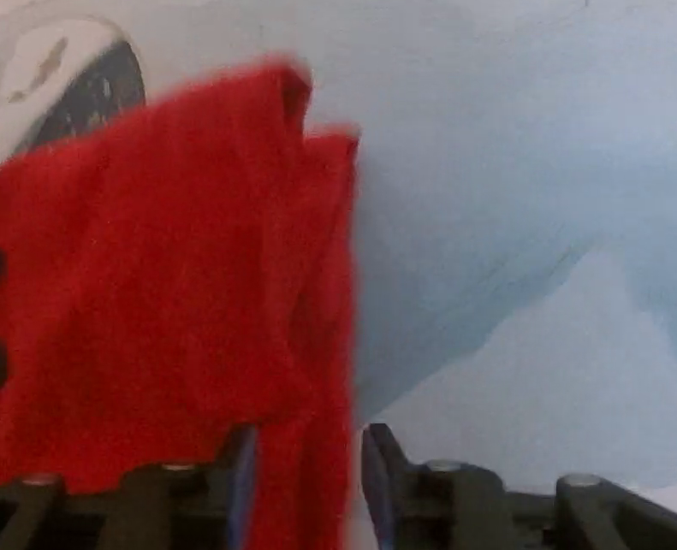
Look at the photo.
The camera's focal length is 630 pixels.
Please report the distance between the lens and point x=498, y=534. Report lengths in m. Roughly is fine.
roughly 0.07 metres

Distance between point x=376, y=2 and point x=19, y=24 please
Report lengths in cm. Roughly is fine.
roughly 25 centimetres

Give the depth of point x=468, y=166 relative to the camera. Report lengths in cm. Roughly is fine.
roughly 21 centimetres

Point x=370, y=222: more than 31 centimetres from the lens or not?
no

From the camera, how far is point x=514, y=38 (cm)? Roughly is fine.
roughly 22 centimetres

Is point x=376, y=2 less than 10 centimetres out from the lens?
no

